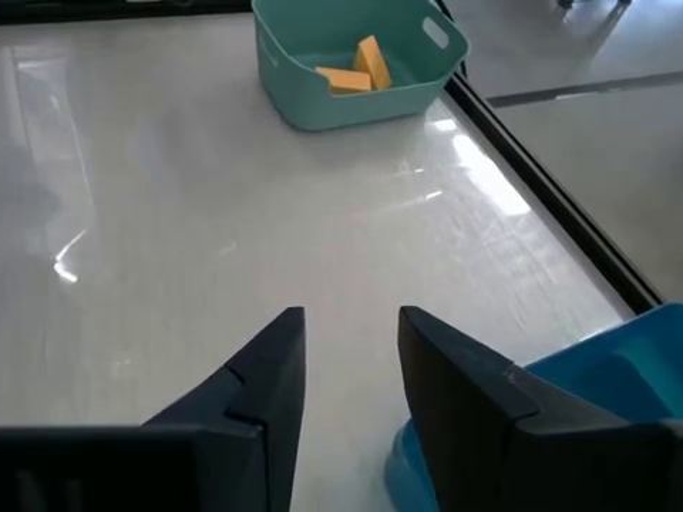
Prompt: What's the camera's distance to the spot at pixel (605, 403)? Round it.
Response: 35 centimeters

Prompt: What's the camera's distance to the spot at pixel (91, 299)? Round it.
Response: 31 centimeters

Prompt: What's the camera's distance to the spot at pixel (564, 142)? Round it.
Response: 203 centimeters

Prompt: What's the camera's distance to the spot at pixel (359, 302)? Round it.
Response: 36 centimeters

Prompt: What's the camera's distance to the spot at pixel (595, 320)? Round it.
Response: 40 centimeters

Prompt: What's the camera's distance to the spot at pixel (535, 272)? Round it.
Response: 42 centimeters

